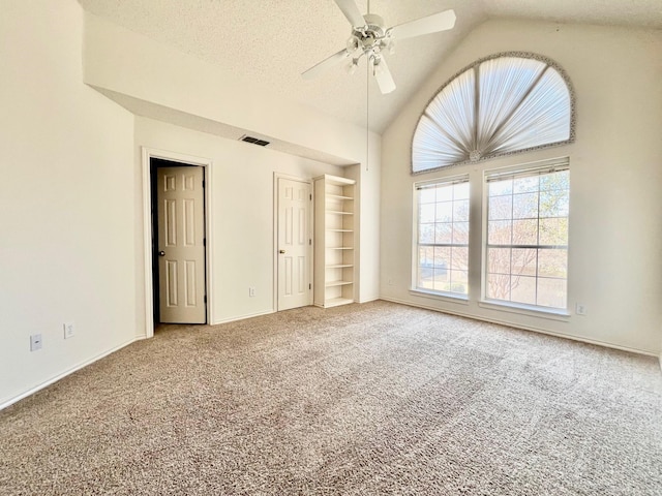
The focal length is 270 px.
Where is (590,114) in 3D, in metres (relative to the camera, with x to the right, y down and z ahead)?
(2.82, -1.46, 2.96)

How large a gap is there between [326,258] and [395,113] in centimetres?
280

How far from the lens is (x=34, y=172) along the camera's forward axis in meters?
2.02

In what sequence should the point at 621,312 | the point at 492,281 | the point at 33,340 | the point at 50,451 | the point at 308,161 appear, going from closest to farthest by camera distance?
the point at 50,451, the point at 33,340, the point at 621,312, the point at 492,281, the point at 308,161

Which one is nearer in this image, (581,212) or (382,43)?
(382,43)

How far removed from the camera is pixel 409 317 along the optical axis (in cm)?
394

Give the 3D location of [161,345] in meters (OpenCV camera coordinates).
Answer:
(-1.80, 1.04, 2.90)

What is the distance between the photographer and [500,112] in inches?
142

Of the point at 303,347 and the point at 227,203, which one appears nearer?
the point at 303,347

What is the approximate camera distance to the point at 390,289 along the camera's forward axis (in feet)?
16.4

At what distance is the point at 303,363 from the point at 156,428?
3.87 ft

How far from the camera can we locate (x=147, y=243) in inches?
122

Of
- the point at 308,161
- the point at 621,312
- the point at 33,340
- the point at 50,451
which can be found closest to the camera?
the point at 50,451

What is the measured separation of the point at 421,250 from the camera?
15.2 ft

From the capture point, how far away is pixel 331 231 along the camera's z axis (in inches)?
192

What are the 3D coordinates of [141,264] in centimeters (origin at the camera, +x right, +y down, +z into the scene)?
(-216, 18, 309)

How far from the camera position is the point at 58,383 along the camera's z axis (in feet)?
6.99

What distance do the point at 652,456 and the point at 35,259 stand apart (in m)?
4.09

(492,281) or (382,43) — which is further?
(492,281)

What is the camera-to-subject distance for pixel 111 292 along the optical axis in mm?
2744

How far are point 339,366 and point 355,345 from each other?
507 millimetres

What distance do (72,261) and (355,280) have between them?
3715mm

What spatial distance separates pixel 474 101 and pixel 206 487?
15.9 ft
